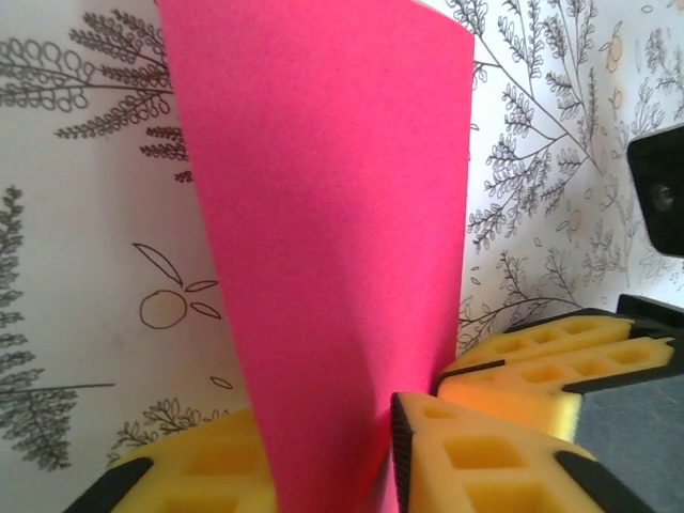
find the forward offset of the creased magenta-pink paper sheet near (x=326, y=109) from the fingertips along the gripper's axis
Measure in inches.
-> 0.6 in.
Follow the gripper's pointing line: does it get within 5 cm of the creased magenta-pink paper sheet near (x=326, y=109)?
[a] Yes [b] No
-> b
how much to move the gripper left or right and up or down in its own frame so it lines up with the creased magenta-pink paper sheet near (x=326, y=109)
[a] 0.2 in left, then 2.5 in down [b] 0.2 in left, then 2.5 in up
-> b
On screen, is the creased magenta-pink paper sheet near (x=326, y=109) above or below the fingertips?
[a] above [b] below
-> a
